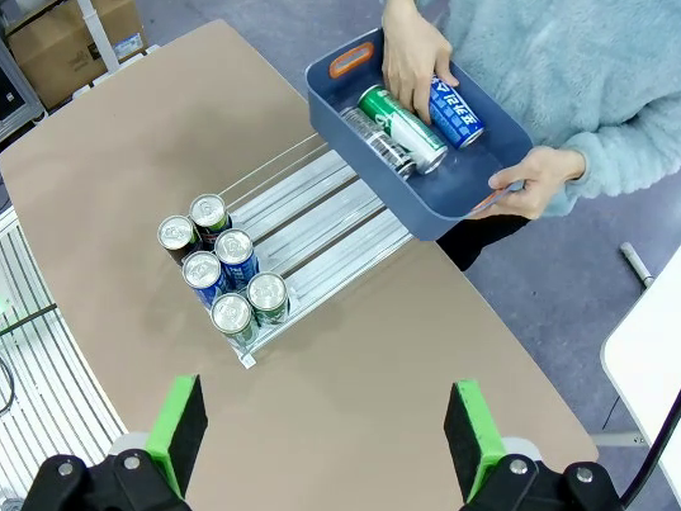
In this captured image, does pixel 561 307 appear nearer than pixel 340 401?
No

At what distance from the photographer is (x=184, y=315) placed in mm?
699

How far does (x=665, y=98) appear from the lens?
475 millimetres

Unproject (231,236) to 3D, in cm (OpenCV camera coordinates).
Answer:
(-14.6, -2.6, 60.0)

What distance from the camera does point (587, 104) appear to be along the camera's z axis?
53.6cm

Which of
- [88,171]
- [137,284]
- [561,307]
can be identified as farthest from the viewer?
[561,307]

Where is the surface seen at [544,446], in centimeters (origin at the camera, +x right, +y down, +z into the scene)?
(35.0, 32.2, 67.6)

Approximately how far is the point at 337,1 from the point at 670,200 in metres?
2.061

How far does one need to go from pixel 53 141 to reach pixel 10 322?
0.395 meters

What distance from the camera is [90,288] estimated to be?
69.7cm

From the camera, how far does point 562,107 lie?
1.846 ft

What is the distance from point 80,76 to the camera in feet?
5.813

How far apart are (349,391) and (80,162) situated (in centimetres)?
65.4

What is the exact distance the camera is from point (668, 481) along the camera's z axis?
677 mm

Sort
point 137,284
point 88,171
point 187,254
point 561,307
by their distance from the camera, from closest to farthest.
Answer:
point 187,254 → point 137,284 → point 88,171 → point 561,307

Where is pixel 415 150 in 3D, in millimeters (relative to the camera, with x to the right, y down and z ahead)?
(98, -137, 582)

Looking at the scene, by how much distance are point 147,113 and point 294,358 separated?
0.556 metres

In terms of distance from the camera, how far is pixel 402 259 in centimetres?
76.2

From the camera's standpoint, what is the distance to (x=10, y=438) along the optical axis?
2.302 feet

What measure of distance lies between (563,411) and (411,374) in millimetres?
290

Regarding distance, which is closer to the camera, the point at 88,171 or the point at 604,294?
the point at 88,171

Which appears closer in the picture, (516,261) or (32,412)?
(32,412)

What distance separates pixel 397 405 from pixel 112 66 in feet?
6.261
